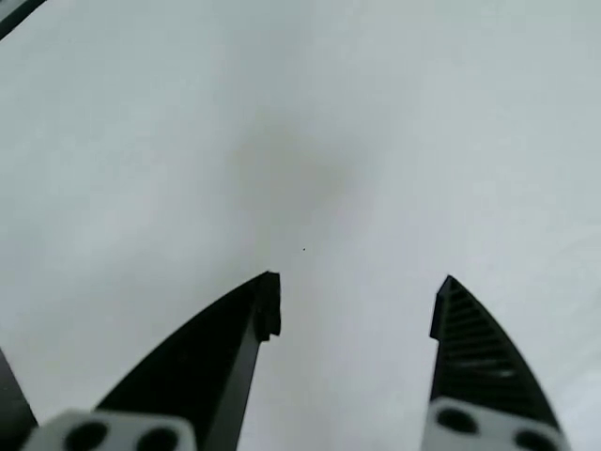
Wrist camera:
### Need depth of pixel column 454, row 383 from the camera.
That's 85 mm.

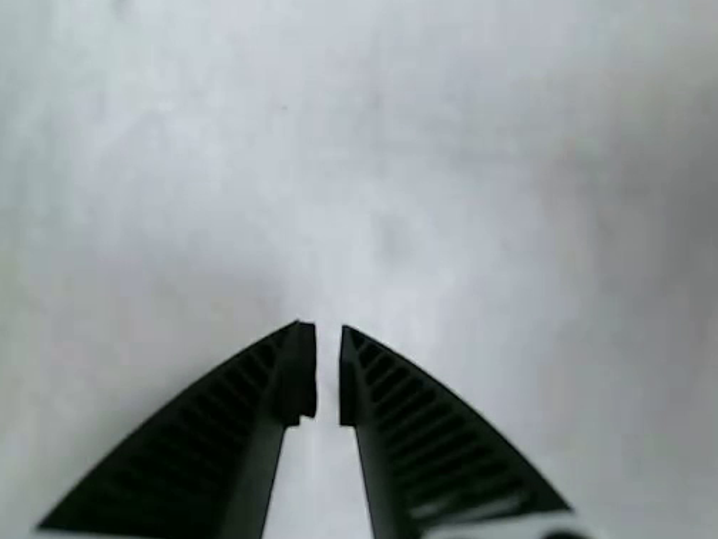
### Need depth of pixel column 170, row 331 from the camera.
That's 143 mm.

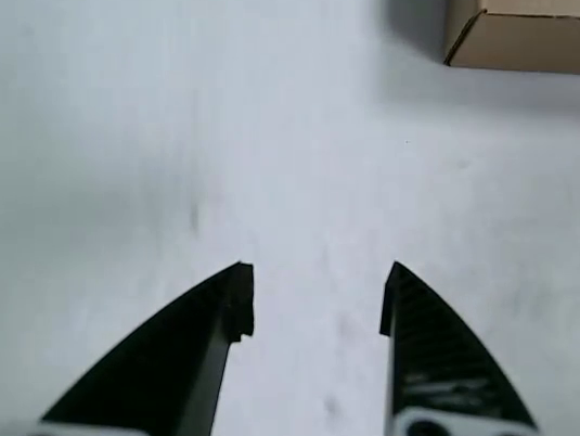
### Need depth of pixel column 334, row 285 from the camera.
That's 227 mm.

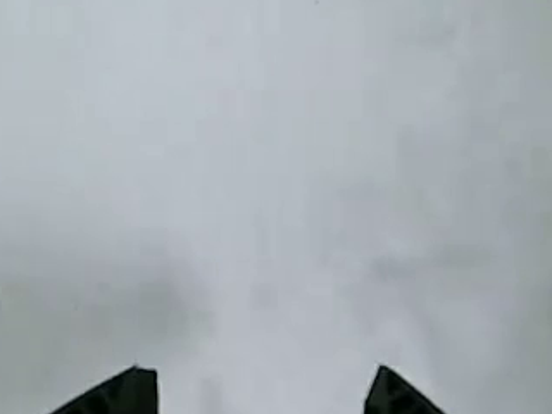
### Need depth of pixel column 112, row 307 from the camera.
That's 170 mm.

